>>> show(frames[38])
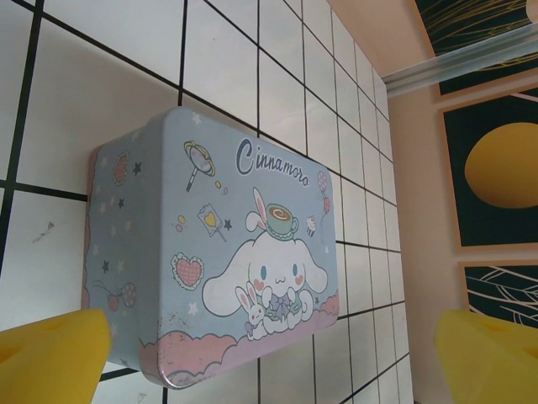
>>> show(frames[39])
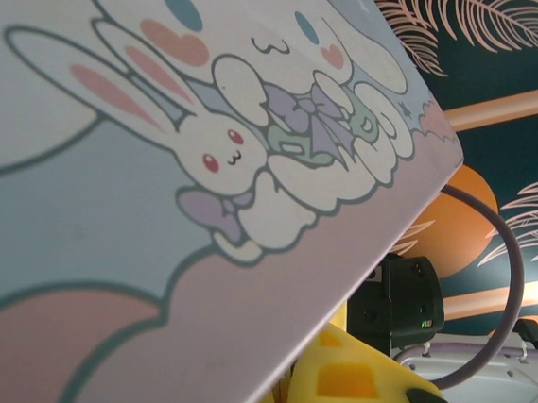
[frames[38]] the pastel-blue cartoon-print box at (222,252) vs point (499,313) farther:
point (499,313)
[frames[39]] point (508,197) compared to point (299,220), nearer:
point (299,220)
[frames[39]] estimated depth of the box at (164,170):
64 millimeters
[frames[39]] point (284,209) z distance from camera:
75 millimeters
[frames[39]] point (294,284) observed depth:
67 millimeters
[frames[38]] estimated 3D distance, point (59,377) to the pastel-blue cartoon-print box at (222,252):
99 millimeters
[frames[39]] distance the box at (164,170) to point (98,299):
24 millimeters
